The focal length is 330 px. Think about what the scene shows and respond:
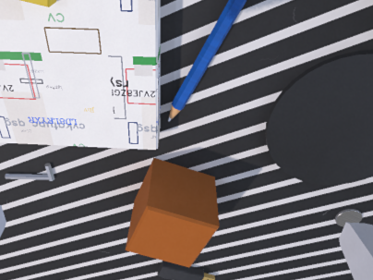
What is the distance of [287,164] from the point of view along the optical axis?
0.229 m

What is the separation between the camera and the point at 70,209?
26.6 centimetres

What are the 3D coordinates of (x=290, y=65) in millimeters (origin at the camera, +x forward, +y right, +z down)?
(190, 60, -43)

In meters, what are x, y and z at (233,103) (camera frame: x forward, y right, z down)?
(0.205, 0.029, -0.023)

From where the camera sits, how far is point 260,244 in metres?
0.288

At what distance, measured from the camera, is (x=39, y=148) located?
0.748ft

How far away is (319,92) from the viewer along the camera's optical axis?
195 mm

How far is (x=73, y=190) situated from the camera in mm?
253

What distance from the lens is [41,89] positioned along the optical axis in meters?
0.179

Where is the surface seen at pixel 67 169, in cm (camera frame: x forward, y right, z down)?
(24.0, -8.8, 2.2)

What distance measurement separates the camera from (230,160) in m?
0.233

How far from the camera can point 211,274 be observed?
1.038 feet
